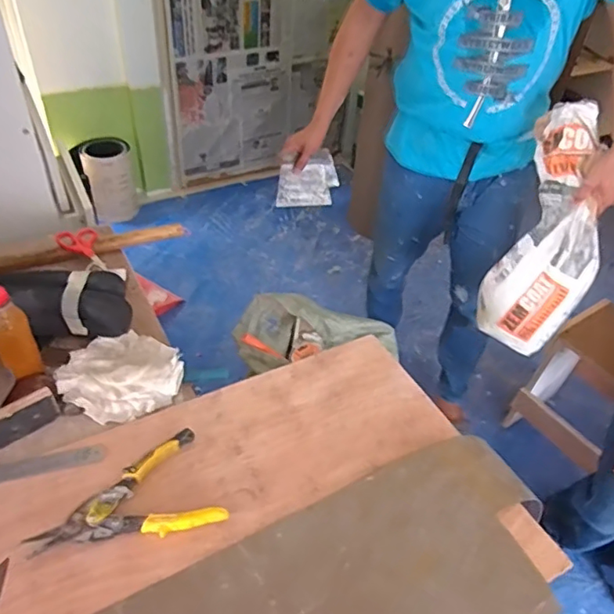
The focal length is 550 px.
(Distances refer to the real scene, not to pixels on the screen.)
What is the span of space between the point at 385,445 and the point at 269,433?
174 mm

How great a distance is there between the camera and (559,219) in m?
1.10

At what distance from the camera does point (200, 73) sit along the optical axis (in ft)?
7.72

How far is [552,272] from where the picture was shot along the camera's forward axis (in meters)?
1.09

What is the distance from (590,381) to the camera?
1762 mm

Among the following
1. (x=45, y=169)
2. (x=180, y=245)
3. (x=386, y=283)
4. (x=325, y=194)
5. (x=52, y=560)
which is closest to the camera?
(x=52, y=560)

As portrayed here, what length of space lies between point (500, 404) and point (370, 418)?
1.13 metres

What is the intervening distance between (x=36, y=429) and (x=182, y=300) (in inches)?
52.82

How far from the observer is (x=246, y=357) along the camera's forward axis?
1192 millimetres

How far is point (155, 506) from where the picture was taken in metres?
0.73

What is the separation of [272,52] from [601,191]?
1815mm

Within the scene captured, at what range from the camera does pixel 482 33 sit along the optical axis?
104.2 centimetres

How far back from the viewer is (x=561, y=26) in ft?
3.45

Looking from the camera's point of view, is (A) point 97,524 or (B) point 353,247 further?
(B) point 353,247

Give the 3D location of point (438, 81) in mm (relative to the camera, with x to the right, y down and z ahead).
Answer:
(264, -453, 1112)

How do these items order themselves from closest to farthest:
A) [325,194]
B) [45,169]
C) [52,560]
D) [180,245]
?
1. [52,560]
2. [45,169]
3. [325,194]
4. [180,245]

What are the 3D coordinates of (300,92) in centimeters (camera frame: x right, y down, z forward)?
(-3.2, -103.8, 266.9)

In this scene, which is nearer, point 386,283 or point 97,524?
point 97,524

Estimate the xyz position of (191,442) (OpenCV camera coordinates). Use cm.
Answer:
(-16.5, 19.5, 79.2)

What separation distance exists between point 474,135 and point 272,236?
1.31 meters

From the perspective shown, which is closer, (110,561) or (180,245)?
(110,561)

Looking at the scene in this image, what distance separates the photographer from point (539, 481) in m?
1.73

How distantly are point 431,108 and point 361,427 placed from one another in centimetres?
71.8
